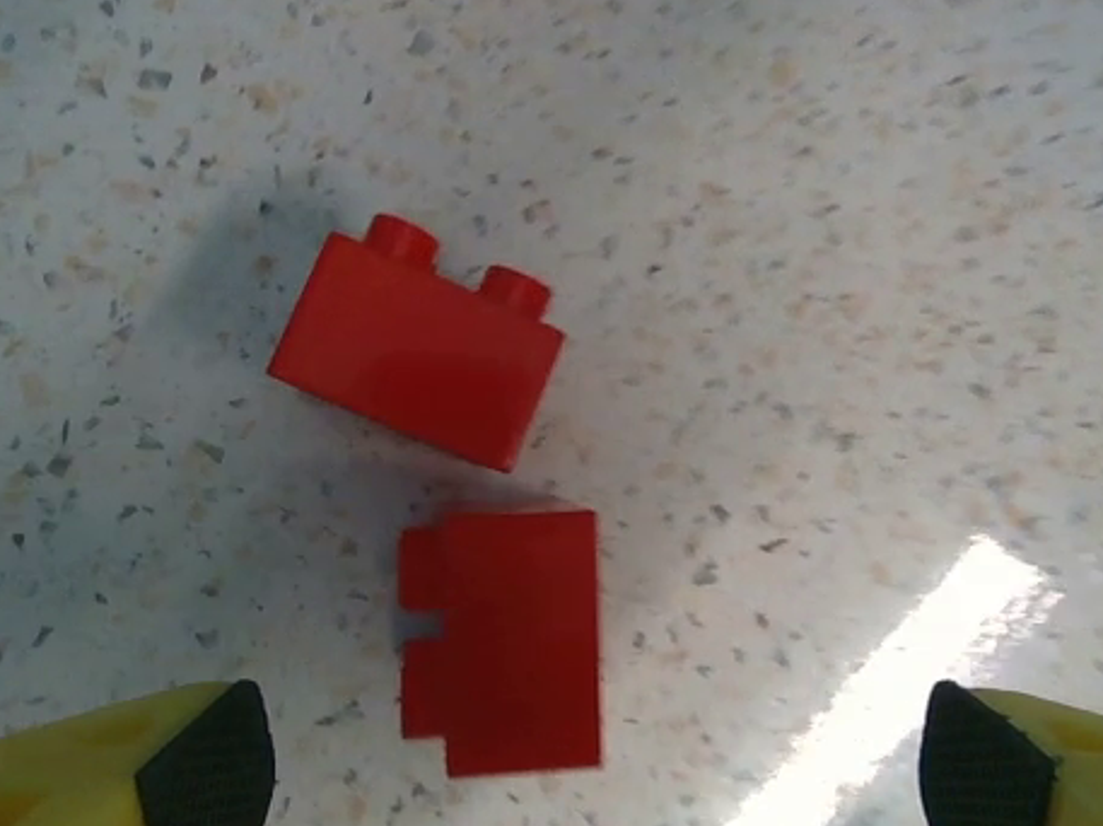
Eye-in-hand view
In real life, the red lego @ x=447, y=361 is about 3.1 cm long.
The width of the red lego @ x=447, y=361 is 1.9 cm.
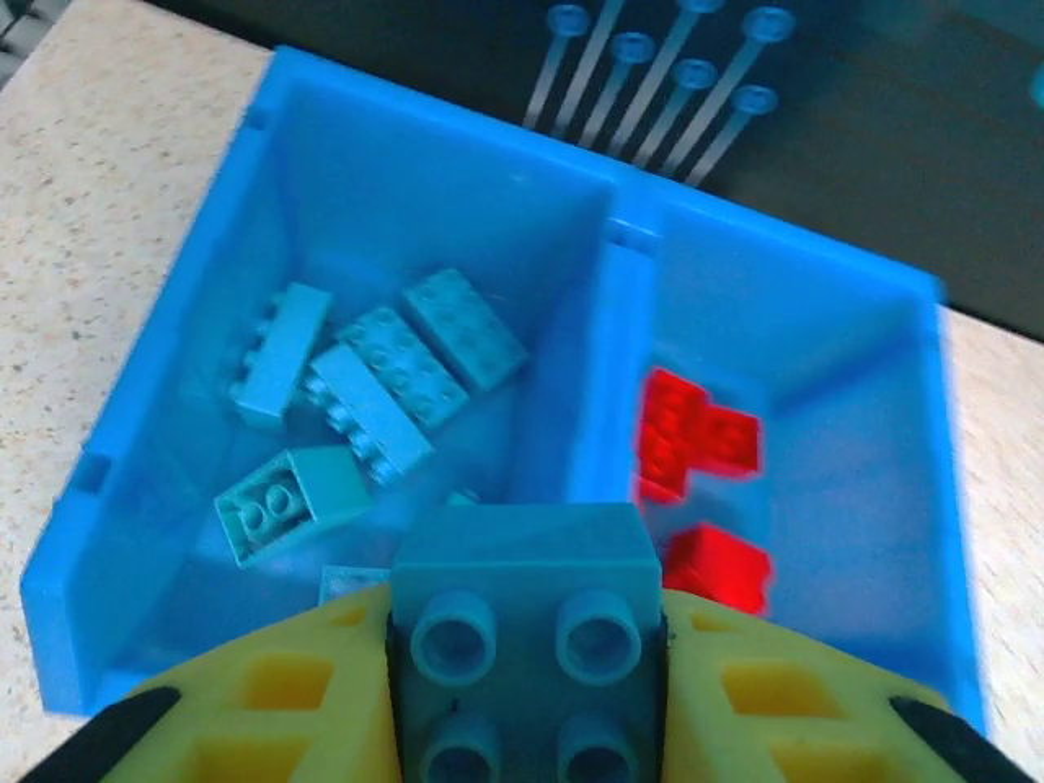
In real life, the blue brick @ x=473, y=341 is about 6.4 cm long.
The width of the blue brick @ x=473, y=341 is 3.5 cm.
